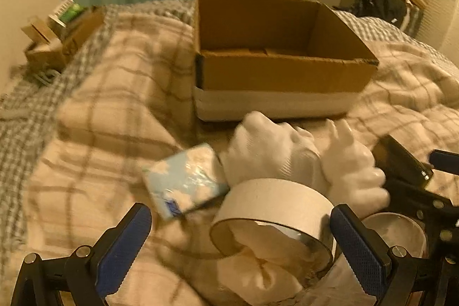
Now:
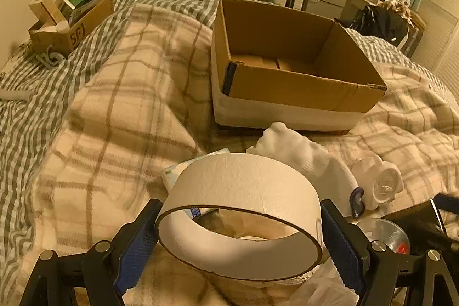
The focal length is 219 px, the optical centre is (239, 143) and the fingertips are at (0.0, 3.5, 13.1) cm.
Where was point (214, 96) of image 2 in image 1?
[194, 92]
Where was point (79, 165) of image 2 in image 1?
[65, 171]
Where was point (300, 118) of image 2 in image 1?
[288, 105]
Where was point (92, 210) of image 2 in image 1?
[73, 211]
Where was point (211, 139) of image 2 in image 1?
[196, 136]
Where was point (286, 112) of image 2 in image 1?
[272, 100]
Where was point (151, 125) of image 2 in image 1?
[130, 127]
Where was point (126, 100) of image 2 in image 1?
[106, 105]
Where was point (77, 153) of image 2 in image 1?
[63, 160]
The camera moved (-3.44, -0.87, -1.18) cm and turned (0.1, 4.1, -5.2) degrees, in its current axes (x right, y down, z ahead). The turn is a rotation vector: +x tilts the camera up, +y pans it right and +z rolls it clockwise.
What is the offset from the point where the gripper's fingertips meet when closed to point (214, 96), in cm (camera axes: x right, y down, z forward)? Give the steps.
In image 1: (194, 92)
Lens distortion: small
With the camera's turn undone = (194, 92) rotated by (-0.1, -4.1, 5.2) degrees = (182, 87)
Parallax in x = 182 - 214 = -32 px
Pixels from centre = 182 - 239 = -57 px
Depth = (focal length * move right - pixels from centre * move ahead) / parallax = (219 * (-3.44) - (-57) * (-1.18)) / (-32) = (-753.36 - 67.26) / (-32) = -820.62 / (-32) = 25.6 cm
Right of the camera = (x - centre x) * depth / focal length = (214 - 239) * 25.6 / 219 = -2.9 cm
Down from the camera = (y - centre y) * depth / focal length = (96 - 143) * 25.6 / 219 = -5.5 cm
From the fingertips = (right, down, depth) - fingertips = (-2.9, -5.5, 25.6) - (0.0, 3.5, 13.1) = (-2.9, -9.0, 12.5) cm
Between the fingers? no
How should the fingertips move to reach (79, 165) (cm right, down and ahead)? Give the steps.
In image 1: (65, 171)
Lens distortion: too large to triangulate
Estimated depth: about 16.1 cm
Right of the camera: about -14.8 cm
Down from the camera: about 2.0 cm
From the fingertips = (right, down, depth) - fingertips = (-14.8, 2.0, 16.1) - (0.0, 3.5, 13.1) = (-14.8, -1.5, 3.0) cm
Between the fingers? no
